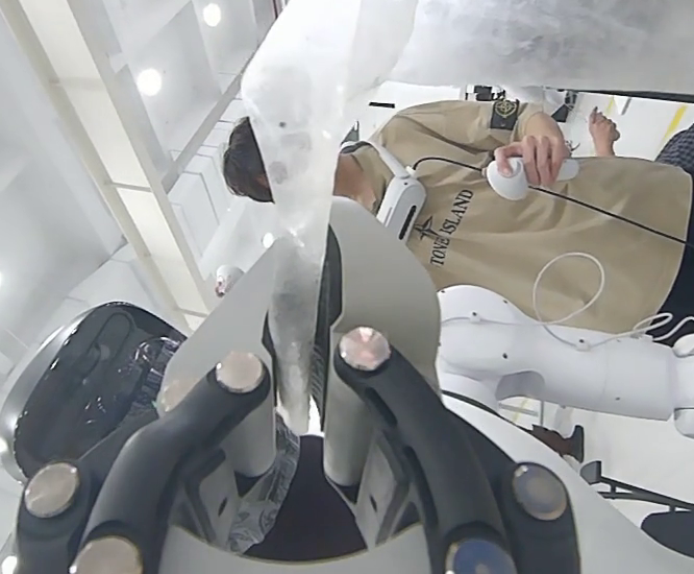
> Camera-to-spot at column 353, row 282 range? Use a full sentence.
The image puts the spot at column 353, row 282 at a depth of 100 mm.
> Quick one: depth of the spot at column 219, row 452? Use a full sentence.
The distance from the camera to the spot at column 219, row 452 is 79 mm.
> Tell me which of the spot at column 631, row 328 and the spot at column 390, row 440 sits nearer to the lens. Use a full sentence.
Measured from the camera, the closer of the spot at column 631, row 328 and the spot at column 390, row 440 is the spot at column 390, row 440.
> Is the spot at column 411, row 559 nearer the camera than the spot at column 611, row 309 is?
yes
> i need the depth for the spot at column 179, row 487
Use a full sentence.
Relative to the camera, the spot at column 179, row 487 sits at a depth of 72 mm.
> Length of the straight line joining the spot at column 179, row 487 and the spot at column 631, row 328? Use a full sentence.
The segment joining the spot at column 179, row 487 and the spot at column 631, row 328 has a length of 1040 mm.
